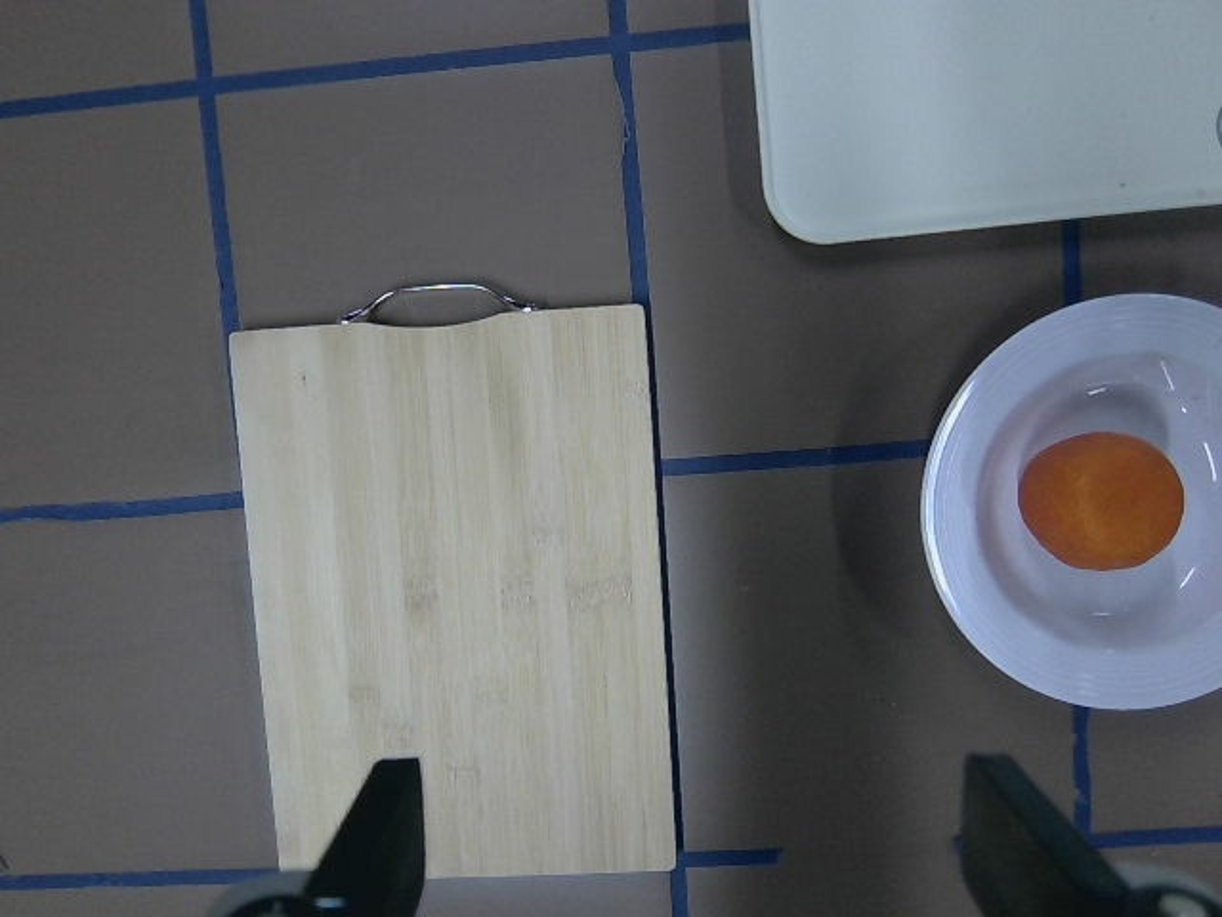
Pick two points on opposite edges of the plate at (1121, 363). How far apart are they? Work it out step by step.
Real span ≈ 21.6 cm
Endpoints: (1071, 306), (1071, 702)
Span in pixels = 702 - 306 = 396 px
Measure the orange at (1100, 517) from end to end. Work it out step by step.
Real span ≈ 7.1 cm
Endpoints: (1100, 432), (1100, 570)
Span in pixels = 570 - 432 = 138 px
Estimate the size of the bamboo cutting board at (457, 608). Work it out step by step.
Real span ≈ 32.9 cm
Endpoints: (437, 327), (476, 874)
Span in pixels = √((476 - 437)² + (874 - 327)²) = 548 px
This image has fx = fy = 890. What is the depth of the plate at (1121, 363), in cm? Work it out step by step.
Distance = focal length · real span / span in pixels = 890 · 21.6 / 396 = 48.5 cm
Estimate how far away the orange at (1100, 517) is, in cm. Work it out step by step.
Distance = focal length · real span / span in pixels = 890 · 7.1 / 138 = 45.8 cm
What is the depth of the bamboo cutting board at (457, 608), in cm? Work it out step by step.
Distance = focal length · real span / span in pixels = 890 · 32.9 / 548 = 53.4 cm
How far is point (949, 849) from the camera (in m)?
0.53
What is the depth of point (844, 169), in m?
0.49
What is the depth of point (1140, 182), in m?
0.49
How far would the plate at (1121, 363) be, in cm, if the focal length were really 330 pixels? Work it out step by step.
Distance = focal length · real span / span in pixels = 330 · 21.6 / 396 = 18.0 cm
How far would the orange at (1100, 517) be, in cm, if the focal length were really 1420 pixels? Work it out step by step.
Distance = focal length · real span / span in pixels = 1420 · 7.1 / 138 = 73.1 cm
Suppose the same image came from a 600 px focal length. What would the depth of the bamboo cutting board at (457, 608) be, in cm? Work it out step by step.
Distance = focal length · real span / span in pixels = 600 · 32.9 / 548 = 36.0 cm
